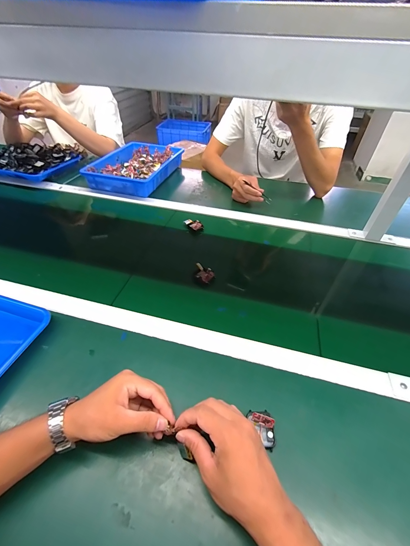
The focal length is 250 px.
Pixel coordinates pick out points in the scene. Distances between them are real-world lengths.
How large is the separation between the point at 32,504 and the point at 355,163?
9.734 feet

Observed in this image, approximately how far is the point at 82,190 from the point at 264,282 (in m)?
0.937

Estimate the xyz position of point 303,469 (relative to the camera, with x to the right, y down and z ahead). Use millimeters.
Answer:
(128, 257, 322)

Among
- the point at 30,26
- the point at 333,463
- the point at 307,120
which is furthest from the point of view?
the point at 307,120

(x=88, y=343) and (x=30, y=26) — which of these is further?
(x=88, y=343)

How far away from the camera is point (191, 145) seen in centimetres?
236.4

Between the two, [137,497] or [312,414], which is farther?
[312,414]

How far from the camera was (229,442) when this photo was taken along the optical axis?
0.813 ft

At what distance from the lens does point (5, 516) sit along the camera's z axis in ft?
0.898

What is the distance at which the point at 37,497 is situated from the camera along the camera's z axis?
289 millimetres

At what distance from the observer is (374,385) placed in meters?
0.395

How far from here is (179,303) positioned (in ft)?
1.701

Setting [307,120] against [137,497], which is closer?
[137,497]

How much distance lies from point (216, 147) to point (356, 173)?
198.6cm

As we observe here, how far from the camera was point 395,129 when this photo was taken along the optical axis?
1893 millimetres

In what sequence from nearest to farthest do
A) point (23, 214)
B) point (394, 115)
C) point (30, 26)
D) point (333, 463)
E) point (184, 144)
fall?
1. point (30, 26)
2. point (333, 463)
3. point (23, 214)
4. point (394, 115)
5. point (184, 144)

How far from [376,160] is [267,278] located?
5.520ft

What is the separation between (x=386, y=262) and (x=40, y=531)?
852mm

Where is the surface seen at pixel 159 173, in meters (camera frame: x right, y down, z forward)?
(-0.153, -0.337, 0.840)

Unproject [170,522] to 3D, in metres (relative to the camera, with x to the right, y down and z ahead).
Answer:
(-0.039, 0.285, 0.282)

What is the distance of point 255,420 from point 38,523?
27.2 cm

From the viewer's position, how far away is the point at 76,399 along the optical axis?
31.3cm

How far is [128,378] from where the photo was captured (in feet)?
1.010
